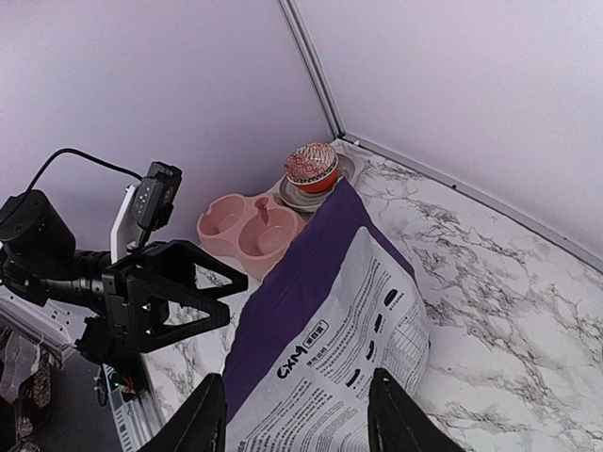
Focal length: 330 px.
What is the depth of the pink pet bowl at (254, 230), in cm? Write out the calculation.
Actual size ~ 16.2 cm
Opposite edges: (227, 255), (271, 195)
Apparent size = sqrt((271 - 227)**2 + (255 - 195)**2) = 74 px
Depth = focal length * actual size / apparent size = 330 * 16.2 / 74 = 72.2 cm
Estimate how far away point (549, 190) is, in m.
0.418
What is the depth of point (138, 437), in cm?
46.7
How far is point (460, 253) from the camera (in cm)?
49.8
